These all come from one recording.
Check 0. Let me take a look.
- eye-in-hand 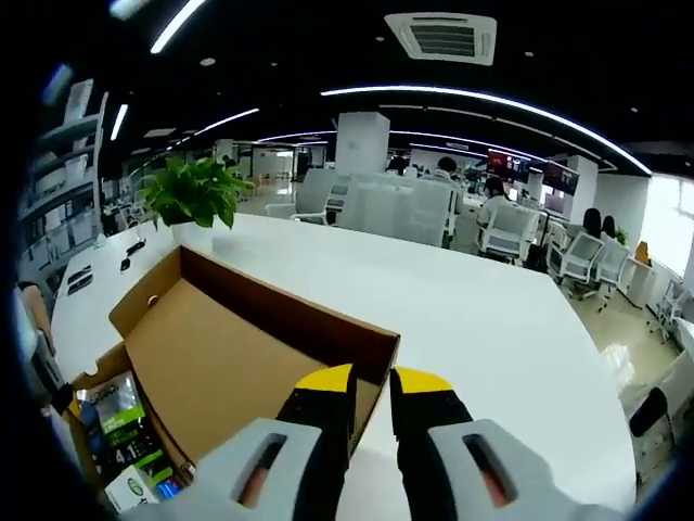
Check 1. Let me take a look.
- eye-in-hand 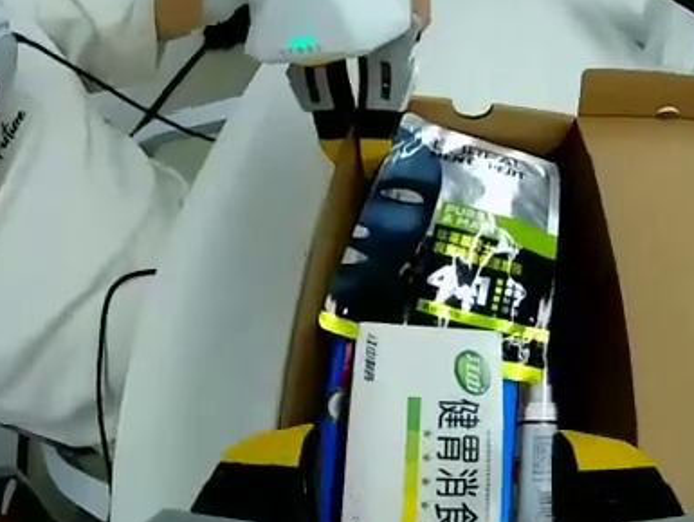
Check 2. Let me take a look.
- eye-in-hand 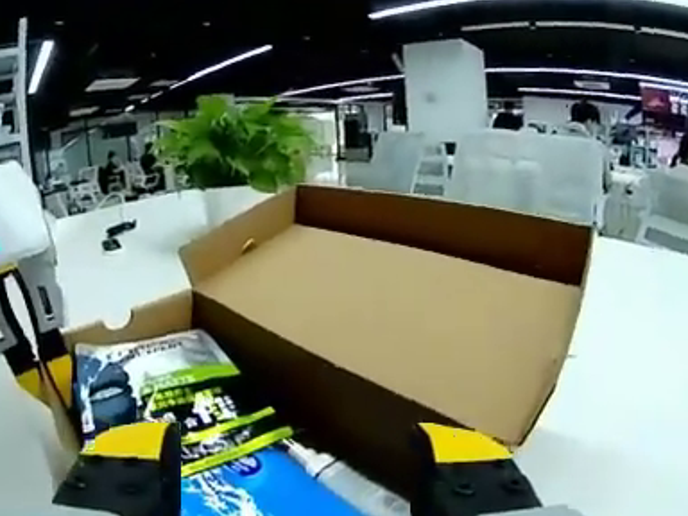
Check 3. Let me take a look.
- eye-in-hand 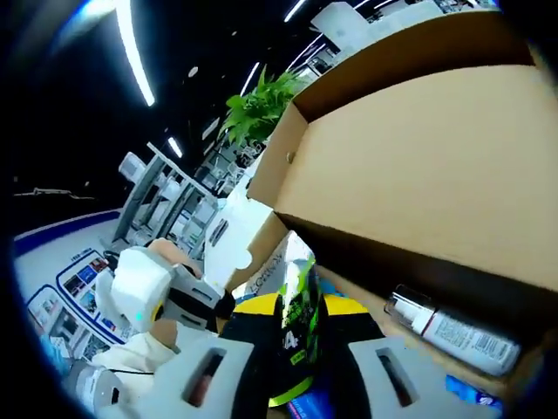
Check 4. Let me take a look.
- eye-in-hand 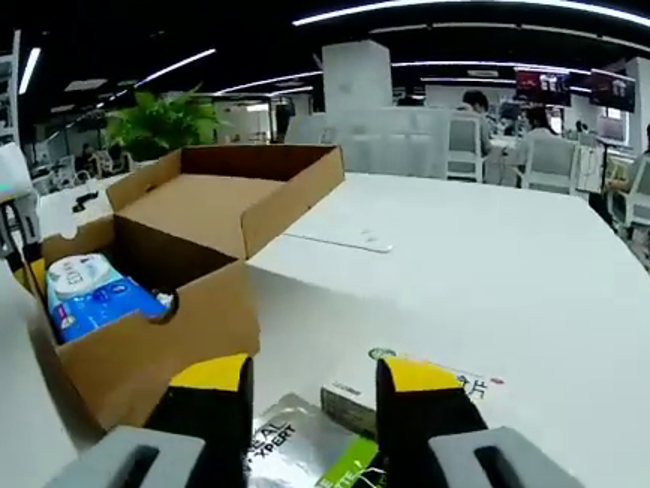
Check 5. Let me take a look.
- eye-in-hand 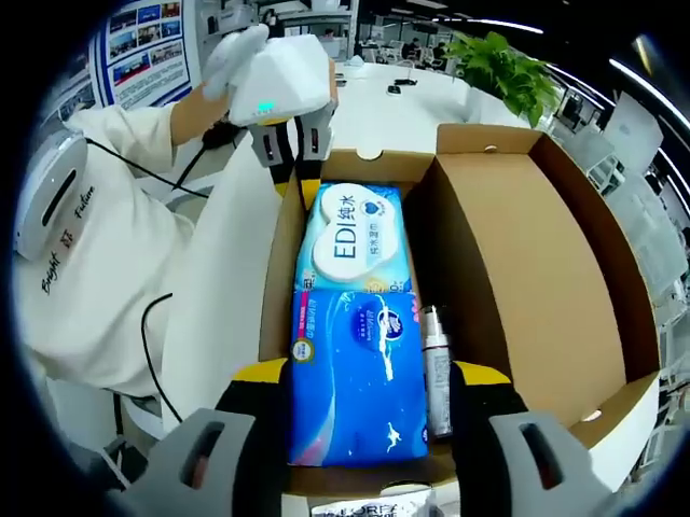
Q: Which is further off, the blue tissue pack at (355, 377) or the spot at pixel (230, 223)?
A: the spot at pixel (230, 223)
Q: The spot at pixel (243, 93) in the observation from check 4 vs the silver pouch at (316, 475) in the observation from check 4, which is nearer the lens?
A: the silver pouch at (316, 475) in the observation from check 4
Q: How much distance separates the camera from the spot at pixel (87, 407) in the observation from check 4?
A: 13.0 centimetres
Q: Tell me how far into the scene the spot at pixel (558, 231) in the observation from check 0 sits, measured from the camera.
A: 205.0 centimetres
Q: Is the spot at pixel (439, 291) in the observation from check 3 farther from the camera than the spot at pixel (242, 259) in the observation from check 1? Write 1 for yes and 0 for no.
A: 0
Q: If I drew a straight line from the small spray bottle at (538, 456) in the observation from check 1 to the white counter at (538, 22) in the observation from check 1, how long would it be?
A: 63.6 centimetres
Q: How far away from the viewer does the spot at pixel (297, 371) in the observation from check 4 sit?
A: 24.3 centimetres
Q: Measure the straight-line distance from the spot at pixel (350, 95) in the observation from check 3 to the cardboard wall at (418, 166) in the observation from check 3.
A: 13.2 centimetres
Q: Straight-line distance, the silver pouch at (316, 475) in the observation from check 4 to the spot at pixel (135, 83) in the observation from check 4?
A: 611.9 centimetres
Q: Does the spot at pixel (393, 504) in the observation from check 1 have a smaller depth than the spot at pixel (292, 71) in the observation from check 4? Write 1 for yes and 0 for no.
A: 1
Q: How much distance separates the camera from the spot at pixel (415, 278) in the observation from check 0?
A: 58.1 centimetres
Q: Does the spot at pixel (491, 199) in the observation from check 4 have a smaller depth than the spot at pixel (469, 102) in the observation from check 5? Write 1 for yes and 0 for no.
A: 0
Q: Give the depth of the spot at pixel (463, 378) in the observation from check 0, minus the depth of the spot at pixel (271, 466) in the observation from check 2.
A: 11.3 centimetres
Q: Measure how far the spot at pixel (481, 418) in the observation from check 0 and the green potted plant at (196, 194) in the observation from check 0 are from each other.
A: 77.4 centimetres
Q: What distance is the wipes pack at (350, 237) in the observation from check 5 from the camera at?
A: 19.5 centimetres
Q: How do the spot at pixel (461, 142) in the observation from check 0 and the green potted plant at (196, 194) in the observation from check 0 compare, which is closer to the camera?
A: the green potted plant at (196, 194) in the observation from check 0
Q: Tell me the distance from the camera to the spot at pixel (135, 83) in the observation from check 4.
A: 431.7 centimetres
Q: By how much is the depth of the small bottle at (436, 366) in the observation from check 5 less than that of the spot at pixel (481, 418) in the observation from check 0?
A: 5.1 centimetres
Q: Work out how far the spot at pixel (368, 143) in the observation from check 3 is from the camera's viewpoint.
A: 12.2 centimetres
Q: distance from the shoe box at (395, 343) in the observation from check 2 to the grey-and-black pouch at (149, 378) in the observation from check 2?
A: 16.8 centimetres
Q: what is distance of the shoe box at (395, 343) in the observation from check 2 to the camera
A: 22.0 centimetres
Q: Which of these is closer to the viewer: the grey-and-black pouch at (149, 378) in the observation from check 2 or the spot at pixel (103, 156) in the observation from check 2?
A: the grey-and-black pouch at (149, 378) in the observation from check 2
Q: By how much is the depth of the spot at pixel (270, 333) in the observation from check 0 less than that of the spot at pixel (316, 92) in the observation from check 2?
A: 477.0 centimetres
